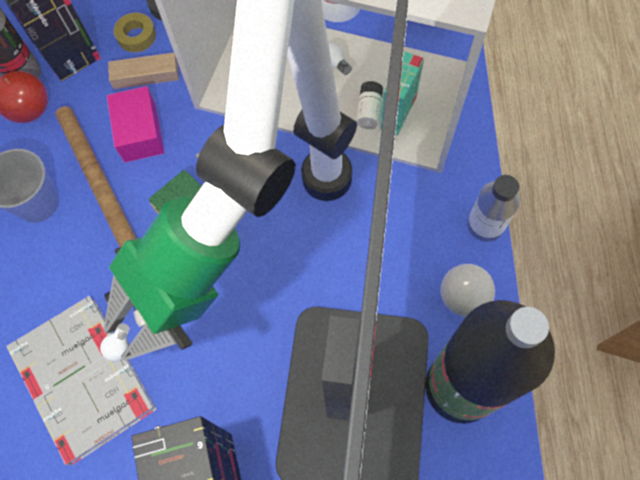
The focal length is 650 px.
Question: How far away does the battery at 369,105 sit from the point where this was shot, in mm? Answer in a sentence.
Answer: The distance from the camera to the battery at 369,105 is 908 mm.

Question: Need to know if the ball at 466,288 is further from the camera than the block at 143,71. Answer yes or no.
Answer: No.

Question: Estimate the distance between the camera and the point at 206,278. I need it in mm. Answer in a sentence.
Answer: The camera's distance to the point at 206,278 comes out to 541 mm.

